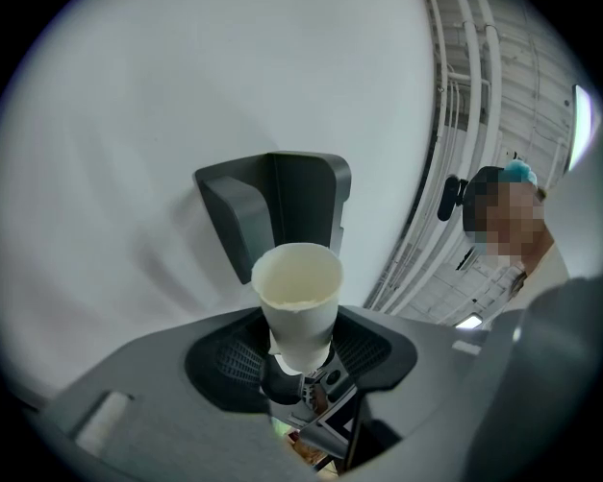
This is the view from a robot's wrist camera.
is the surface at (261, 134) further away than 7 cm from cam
Yep.

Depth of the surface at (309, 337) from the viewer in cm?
7.2 cm.

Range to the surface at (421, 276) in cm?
153.0 cm.

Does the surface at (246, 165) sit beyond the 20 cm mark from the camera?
Nope.

